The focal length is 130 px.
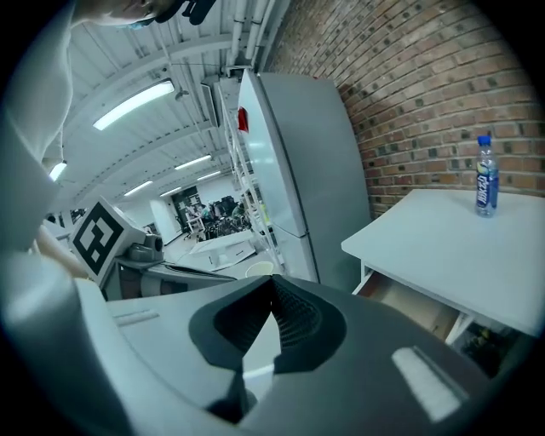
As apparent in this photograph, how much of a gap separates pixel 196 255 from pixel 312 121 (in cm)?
223.7

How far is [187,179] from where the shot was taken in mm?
3318

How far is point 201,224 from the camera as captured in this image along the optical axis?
346.1 centimetres

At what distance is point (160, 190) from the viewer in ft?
10.30

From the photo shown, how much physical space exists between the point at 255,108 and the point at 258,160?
28.9 cm

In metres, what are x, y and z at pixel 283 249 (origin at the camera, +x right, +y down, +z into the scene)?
(0.070, 0.267, 0.955)

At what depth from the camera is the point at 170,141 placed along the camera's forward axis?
2.16 meters

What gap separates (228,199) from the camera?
367.8cm

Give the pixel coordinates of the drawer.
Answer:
(413, 308)

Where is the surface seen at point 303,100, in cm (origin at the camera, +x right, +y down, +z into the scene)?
(14.6, -55.9, 50.6)

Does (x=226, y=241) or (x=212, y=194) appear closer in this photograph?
(x=226, y=241)

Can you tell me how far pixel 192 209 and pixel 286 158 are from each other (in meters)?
3.84

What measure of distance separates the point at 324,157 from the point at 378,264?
52.3cm

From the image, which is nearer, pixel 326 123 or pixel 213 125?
pixel 326 123

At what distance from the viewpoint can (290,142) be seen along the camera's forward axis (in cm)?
51.1

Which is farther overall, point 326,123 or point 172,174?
point 172,174

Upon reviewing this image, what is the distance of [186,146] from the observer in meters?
2.76

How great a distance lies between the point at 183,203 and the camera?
3447mm
